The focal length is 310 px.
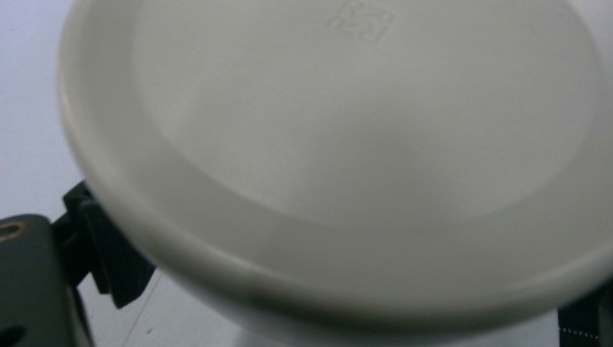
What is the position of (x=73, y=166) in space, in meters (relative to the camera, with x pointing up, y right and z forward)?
(0.004, -0.143, 0.190)

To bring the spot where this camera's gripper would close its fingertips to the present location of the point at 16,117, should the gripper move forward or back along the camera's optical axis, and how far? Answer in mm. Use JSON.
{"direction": "forward", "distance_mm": 97}

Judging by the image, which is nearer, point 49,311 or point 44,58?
point 49,311

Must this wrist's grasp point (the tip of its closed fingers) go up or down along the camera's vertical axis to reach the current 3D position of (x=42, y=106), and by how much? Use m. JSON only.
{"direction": "up", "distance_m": 0.041}

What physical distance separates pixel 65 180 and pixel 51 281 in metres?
0.16

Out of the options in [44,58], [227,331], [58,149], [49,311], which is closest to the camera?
[49,311]

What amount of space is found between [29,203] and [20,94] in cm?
8.8

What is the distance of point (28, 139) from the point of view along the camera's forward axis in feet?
0.65

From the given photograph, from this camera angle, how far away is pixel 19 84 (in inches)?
8.56

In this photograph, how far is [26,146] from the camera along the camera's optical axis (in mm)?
195

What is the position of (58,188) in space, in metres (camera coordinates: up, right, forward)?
(-0.009, -0.146, 0.183)

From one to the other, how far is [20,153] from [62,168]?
0.03 m

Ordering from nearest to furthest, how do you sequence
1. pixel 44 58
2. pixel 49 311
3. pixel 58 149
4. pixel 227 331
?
pixel 49 311 < pixel 227 331 < pixel 58 149 < pixel 44 58

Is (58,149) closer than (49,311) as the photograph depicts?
No

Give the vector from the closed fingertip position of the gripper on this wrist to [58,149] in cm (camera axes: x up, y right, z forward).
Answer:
(1.1, -16.1, 8.8)

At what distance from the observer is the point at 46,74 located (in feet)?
0.73

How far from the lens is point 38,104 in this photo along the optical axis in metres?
0.21

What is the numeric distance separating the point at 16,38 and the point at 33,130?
9.5cm

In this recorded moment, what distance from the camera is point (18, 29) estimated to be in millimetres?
242

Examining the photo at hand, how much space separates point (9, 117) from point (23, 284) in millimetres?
210

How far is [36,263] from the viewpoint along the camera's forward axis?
0.211 feet

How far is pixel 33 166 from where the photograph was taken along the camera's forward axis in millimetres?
189

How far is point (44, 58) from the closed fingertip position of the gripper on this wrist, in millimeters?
247

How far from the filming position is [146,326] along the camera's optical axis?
153mm

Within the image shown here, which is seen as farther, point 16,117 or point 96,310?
point 16,117

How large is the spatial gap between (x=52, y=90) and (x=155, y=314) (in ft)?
0.57

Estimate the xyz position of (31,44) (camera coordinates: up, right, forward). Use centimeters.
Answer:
(9.8, -20.9, 23.6)
